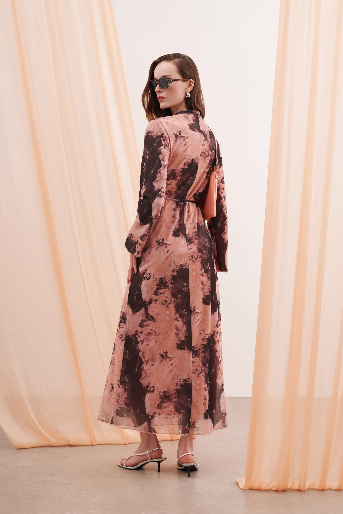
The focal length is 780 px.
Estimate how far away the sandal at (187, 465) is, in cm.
342.0
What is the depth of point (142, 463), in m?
3.395
